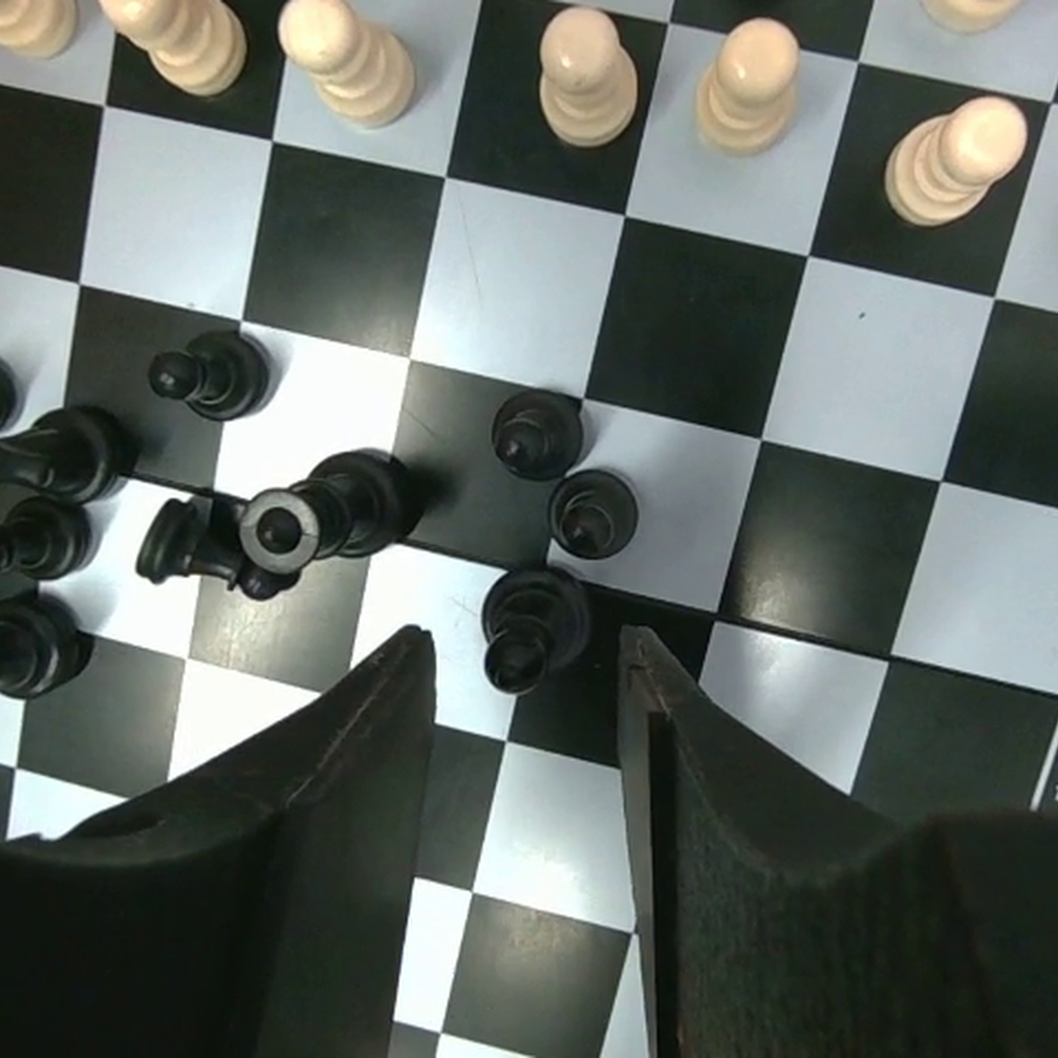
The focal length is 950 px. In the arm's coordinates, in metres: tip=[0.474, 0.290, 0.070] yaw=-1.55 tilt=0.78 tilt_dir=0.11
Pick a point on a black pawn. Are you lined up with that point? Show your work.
Black pawn: pixel (534, 611)
Where the gripper would land if lowered straight down: (524, 648)
Offset right in the image ≈ 0.000 m
Offset up in the image ≈ 0.003 m
Image right, in the arm's axes = (cos(yaw), sin(yaw)) = (cos(-1.55), sin(-1.55)) = (0.021, -1.000)
Image up, in the arm's axes = (-sin(yaw), cos(yaw)) = (1.000, 0.021)
Move = offset right * image right + offset up * image up = 0.000 * (0.021, -1.000) + 0.003 * (1.000, 0.021) = (0.003, 0.000) m
Target = tip + move = (0.474, 0.290) + (0.003, 0.000) = (0.477, 0.290) m
Length of the move = sqrt(0.003^2 + 0.000^2) = 0.003 m
Lined up (within 0.02 m)? 0.003 < 0.02, so yes
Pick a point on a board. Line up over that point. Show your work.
Board: pixel (918, 417)
Where the gripper would land if lowered straight down: (524, 648)
Offset right in the image ≈ 0.066 m
Offset up in the image ≈ 0.037 m
Image right, in the arm's axes = (cos(yaw), sin(yaw)) = (cos(-1.55), sin(-1.55)) = (0.021, -1.000)
Image up, in the arm's axes = (-sin(yaw), cos(yaw)) = (1.000, 0.021)
Move = offset right * image right + offset up * image up = 0.066 * (0.021, -1.000) + 0.037 * (1.000, 0.021) = (0.038, -0.065) m
Target = tip + move = (0.474, 0.290) + (0.038, -0.065) = (0.512, 0.225) m
Length of the move = sqrt(0.038^2 + (-0.065)^2) = 0.075 m
Lined up already (within 0.02 m)? 0.075 >= 0.02, so no
